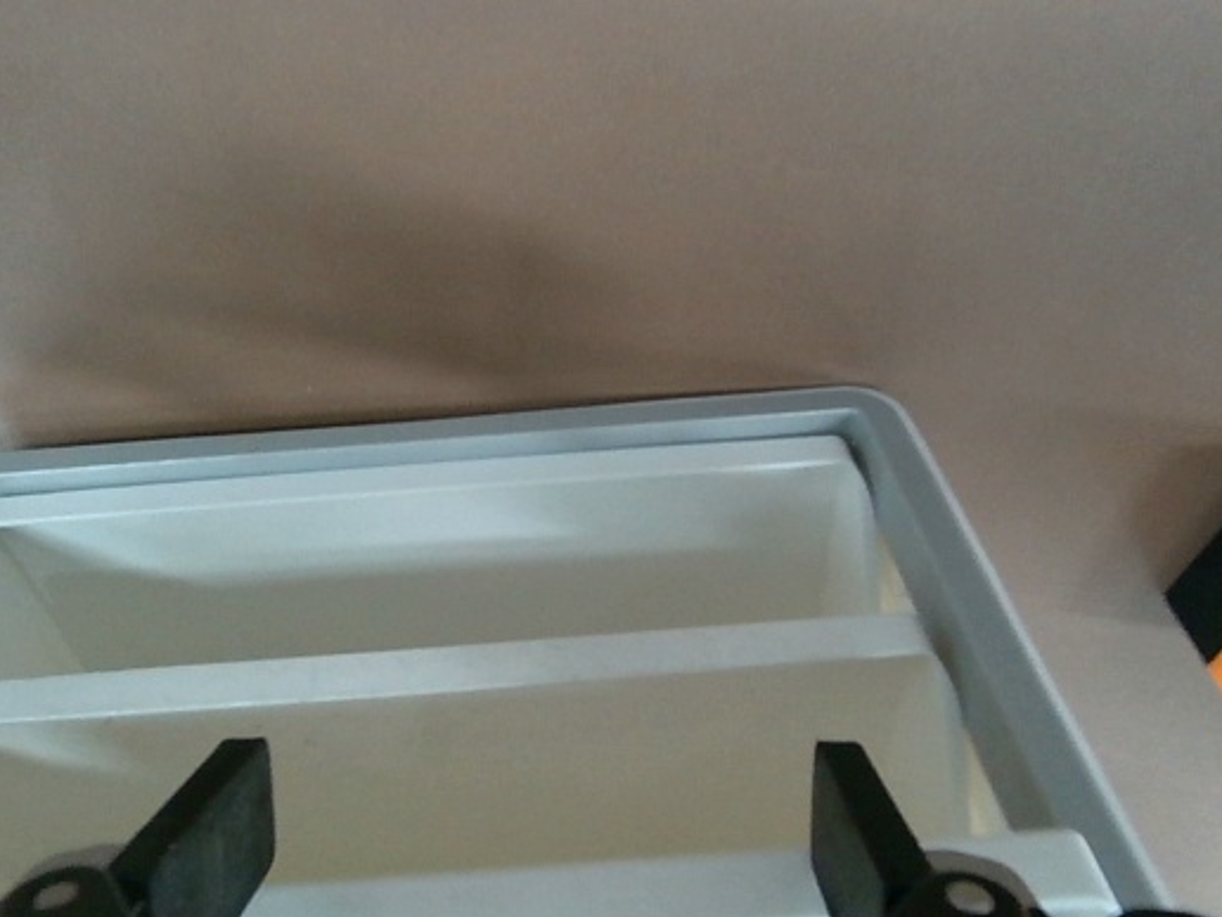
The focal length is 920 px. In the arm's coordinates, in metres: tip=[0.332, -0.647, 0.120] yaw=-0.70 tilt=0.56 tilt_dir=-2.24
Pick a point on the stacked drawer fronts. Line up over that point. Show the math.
Stacked drawer fronts: at (427, 579)
Spot straight below the gripper: (541, 793)
Offset right in the picture ~ -0.042 m
Offset up in the picture ~ -0.059 m (as if seen from straight overhead; perspective puts the point's pixel above the landing spot)
Picture right, in the arm's axes = (cos(yaw), sin(yaw)) = (cos(-0.70), sin(-0.70)) = (0.765, -0.644)
Picture up, in the arm's axes = (-sin(yaw), cos(yaw)) = (0.644, 0.765)
Move = offset right * picture right + offset up * picture up = -0.042 * (0.765, -0.644) + (-0.059) * (0.644, 0.765) = (-0.070, -0.018) m
Target = tip + move = (0.332, -0.647) + (-0.070, -0.018) = (0.262, -0.665) m
Length of the move = sqrt((-0.070)**2 + (-0.018)**2) = 0.072 m
Already lined up (within 0.02 m)? 0.072 >= 0.02, so no
